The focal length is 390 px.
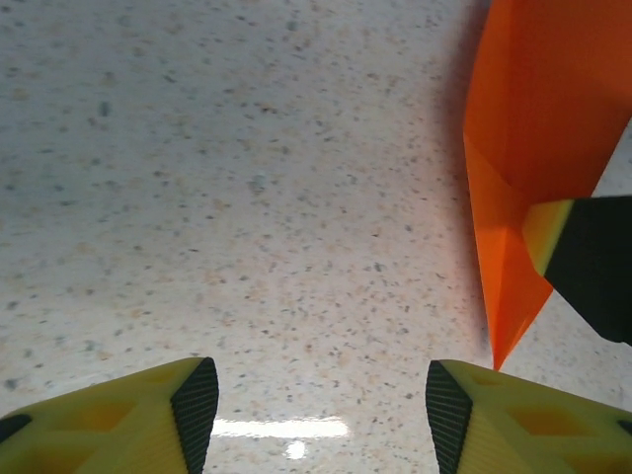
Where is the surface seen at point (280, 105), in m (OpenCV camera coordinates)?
(-0.015, -0.058, 0.169)

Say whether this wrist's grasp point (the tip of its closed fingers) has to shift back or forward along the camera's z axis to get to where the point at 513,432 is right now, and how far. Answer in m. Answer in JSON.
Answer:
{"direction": "back", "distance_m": 0.034}

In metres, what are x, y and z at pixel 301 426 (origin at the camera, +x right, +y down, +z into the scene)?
(-0.007, 0.091, 0.183)

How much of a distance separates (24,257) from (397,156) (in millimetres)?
163

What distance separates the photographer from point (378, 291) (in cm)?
19.4

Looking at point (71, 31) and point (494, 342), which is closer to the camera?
point (71, 31)

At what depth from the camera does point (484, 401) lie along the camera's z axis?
0.224 ft

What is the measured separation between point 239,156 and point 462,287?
0.464 ft

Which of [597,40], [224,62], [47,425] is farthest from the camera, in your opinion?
[597,40]

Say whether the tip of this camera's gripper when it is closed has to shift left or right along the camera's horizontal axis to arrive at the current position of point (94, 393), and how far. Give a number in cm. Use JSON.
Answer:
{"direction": "left", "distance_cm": 4.3}

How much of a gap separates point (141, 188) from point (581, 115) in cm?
20.6

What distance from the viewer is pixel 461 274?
215 mm

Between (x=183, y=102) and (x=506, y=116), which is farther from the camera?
(x=506, y=116)

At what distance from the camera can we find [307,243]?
17.8 centimetres

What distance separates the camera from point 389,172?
0.631ft

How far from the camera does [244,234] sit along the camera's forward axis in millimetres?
166

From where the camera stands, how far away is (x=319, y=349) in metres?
0.184

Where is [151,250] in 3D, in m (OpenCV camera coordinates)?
(-0.065, 0.006, 0.152)

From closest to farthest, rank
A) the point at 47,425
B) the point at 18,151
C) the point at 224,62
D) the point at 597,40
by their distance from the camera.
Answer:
the point at 47,425 < the point at 18,151 < the point at 224,62 < the point at 597,40

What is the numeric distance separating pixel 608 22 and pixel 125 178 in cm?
23.1

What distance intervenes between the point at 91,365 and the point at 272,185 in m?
0.101

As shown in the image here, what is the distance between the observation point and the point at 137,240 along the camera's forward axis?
0.492ft

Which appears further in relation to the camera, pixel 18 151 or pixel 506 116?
pixel 506 116

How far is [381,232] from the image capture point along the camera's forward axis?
19.3cm

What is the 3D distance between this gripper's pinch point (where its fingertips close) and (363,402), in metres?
0.117

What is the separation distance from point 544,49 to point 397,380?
18.6cm

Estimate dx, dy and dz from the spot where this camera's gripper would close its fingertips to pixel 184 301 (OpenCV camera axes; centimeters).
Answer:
(-5.6, -0.7, 6.5)
